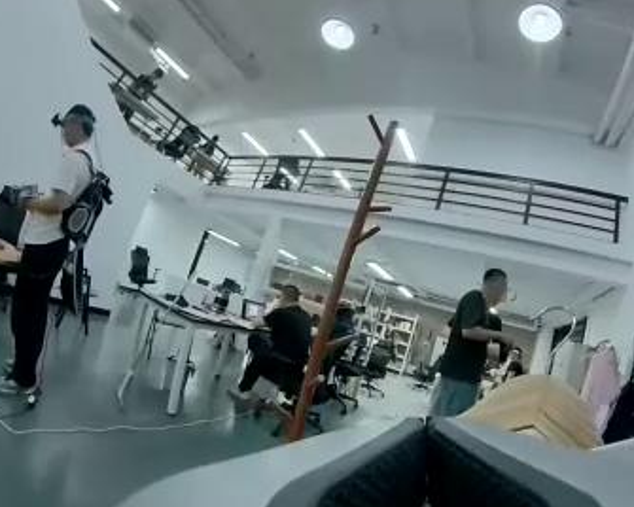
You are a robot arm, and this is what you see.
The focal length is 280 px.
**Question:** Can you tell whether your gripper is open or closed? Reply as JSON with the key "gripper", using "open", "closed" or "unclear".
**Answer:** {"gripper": "unclear"}

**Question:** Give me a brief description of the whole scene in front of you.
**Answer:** The view is tilted and shows a bright, open office with a railed upper level, desks and office chairs. A man on the left wears a backpack-like rig and headgear, another person sits by a desk, and a man in a dark shirt stands on the right. A brown wooden pole with pegs rises in the middle, and dark padded-looking shapes fill the bottom edge.

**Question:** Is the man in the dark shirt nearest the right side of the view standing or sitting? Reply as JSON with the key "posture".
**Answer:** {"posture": "standing"}

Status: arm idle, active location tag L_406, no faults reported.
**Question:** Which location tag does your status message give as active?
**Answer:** L_406

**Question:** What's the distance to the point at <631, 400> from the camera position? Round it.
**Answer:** 1.0 metres

